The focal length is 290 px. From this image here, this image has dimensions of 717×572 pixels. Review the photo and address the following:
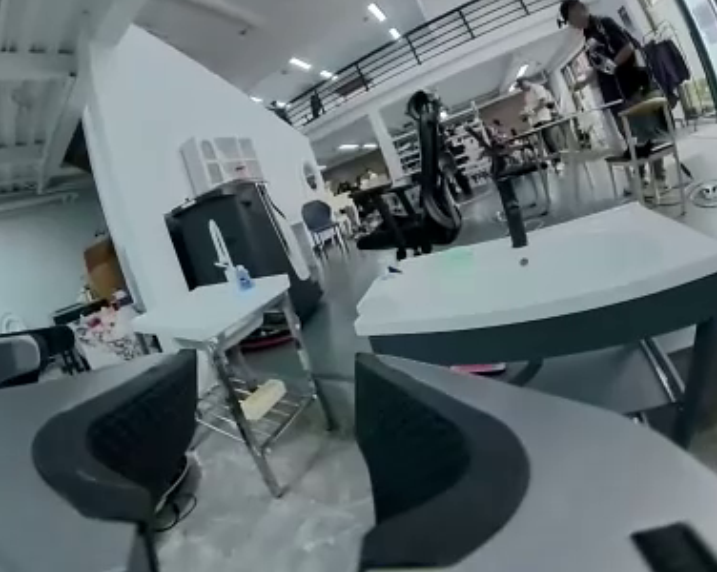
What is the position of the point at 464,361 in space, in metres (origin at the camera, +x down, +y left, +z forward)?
(0.145, -0.203, 0.578)

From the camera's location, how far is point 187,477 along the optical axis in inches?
46.40

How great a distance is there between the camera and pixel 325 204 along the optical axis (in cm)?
405.0

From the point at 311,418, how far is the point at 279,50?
798.1 cm

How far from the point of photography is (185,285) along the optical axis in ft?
5.437

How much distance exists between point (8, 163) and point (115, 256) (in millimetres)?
2037

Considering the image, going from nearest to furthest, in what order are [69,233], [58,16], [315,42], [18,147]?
[58,16]
[18,147]
[69,233]
[315,42]

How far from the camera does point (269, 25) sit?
515.6cm

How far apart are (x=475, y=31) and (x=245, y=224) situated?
258.46 inches

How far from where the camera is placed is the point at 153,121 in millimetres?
2126

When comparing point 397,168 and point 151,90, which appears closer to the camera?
point 151,90

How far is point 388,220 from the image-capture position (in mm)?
1576

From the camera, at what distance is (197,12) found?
384.2 centimetres

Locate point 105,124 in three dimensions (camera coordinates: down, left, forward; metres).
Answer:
(-0.920, 1.475, 1.092)

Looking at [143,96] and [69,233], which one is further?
[69,233]

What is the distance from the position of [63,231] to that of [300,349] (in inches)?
182.52

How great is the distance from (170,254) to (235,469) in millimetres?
1286

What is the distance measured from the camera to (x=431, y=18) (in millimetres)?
4812

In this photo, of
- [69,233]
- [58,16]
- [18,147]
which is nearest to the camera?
[58,16]

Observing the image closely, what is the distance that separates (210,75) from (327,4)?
14.472ft

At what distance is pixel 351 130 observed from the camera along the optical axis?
21.668 ft

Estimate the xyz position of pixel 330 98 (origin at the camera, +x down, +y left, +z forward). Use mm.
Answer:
(-4944, 497, 6670)

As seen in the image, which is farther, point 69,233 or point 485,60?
point 485,60
